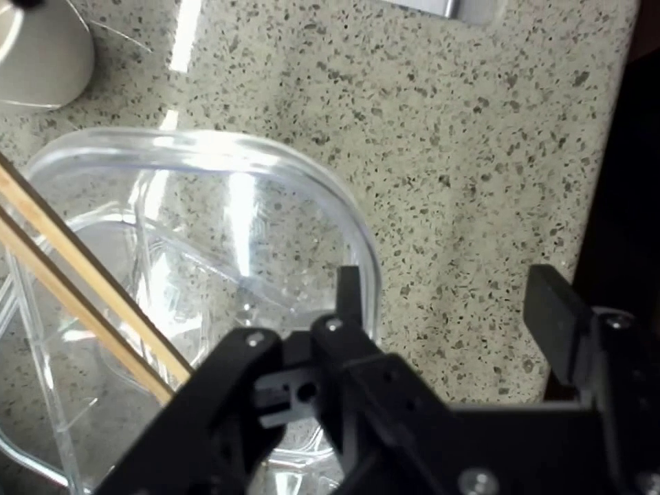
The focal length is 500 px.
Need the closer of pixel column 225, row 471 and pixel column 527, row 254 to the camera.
pixel column 225, row 471

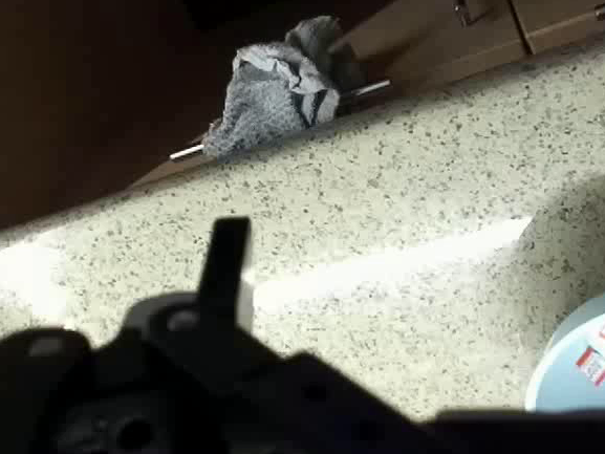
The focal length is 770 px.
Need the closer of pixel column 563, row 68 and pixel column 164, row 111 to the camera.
pixel column 563, row 68

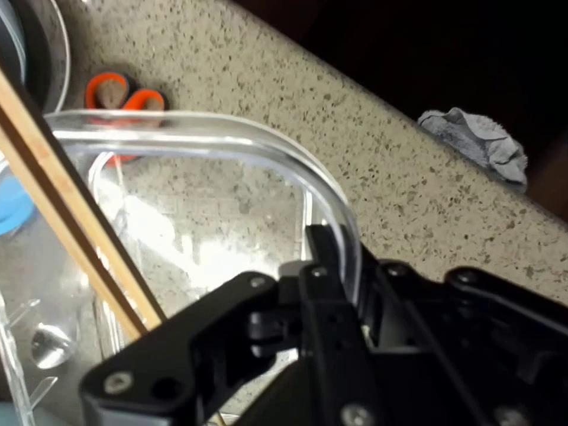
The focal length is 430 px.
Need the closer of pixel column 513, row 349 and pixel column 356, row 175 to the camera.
pixel column 513, row 349

